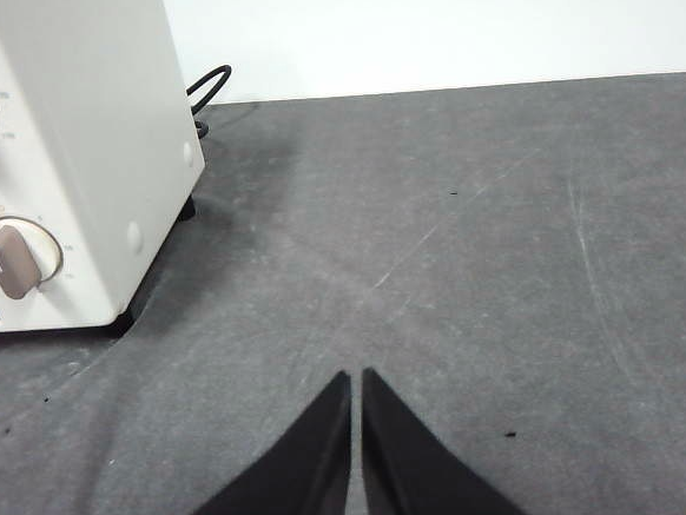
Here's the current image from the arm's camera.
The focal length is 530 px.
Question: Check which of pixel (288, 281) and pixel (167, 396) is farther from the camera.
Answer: Pixel (288, 281)

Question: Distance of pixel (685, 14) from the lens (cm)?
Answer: 61.8 cm

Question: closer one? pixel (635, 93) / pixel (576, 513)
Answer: Pixel (576, 513)

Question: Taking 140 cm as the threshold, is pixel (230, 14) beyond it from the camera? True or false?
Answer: False

